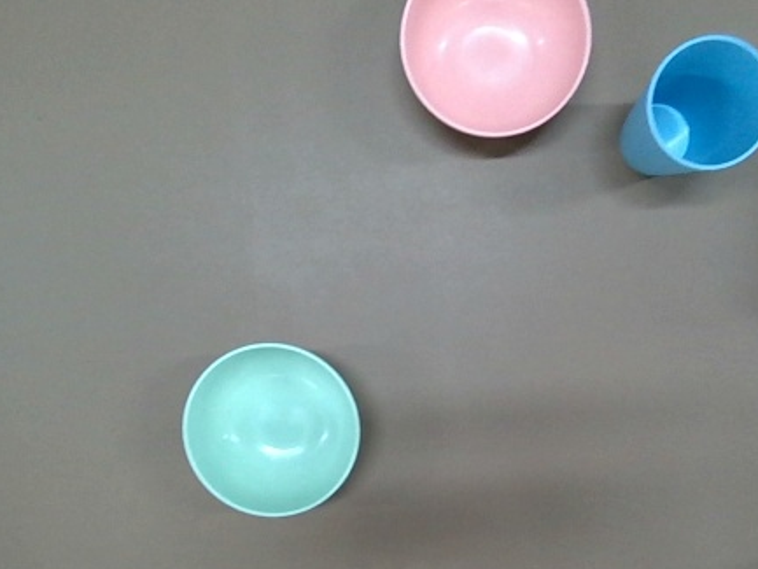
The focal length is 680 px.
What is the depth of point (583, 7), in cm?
47.4
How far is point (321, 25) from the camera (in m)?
0.53
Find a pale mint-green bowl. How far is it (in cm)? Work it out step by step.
Location: (268, 421)
Endpoints: (182, 430), (359, 430)
Span in the image = 359 - 182 = 177 px
True span: about 13.7 cm
Distance from the camera = focal length * true span / span in the image = 680 * 13.7 / 177 = 52.6 cm
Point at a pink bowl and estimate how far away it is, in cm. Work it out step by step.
Location: (494, 35)
Endpoints: (401, 47), (590, 47)
Span in the image = 590 - 401 = 189 px
True span: about 13.5 cm
Distance from the camera = focal length * true span / span in the image = 680 * 13.5 / 189 = 48.6 cm
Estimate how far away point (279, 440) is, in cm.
56.4
